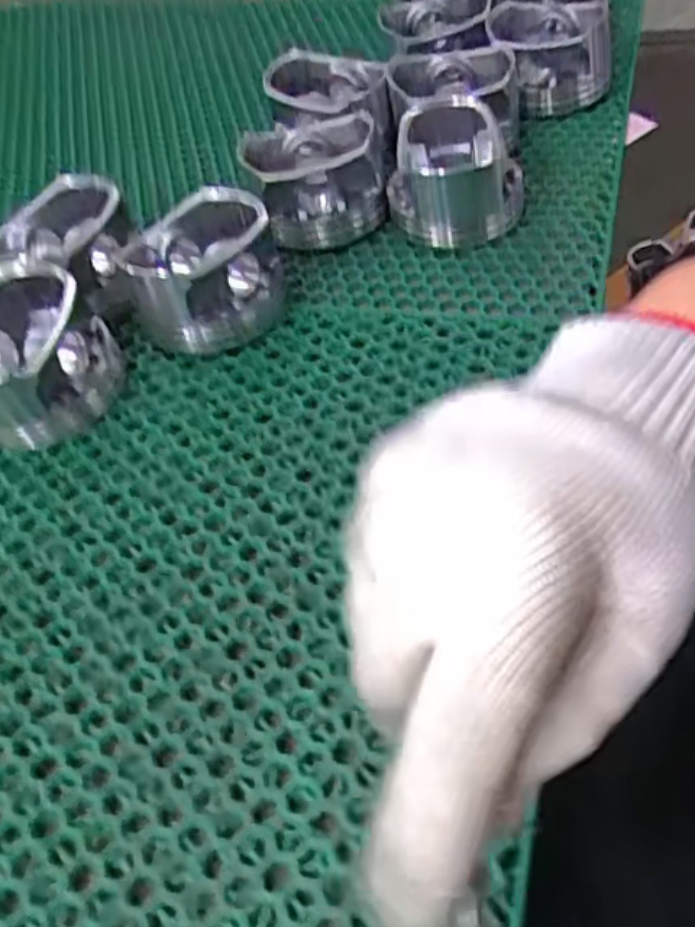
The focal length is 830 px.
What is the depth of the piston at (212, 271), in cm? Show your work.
Edge pixels: (188, 195), (243, 346)
Real span ≈ 8.2 cm
Span in pixels = √((243 - 188)² + (346 - 195)²) = 161 px
Depth = focal length × real span / span in pixels = 830 × 8.2 / 161 = 42.3 cm
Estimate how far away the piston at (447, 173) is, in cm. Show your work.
Edge pixels: (456, 95), (456, 251)
Real span ≈ 8.8 cm
Span in pixels = 251 - 95 = 156 px
Depth = focal length × real span / span in pixels = 830 × 8.8 / 156 = 46.8 cm
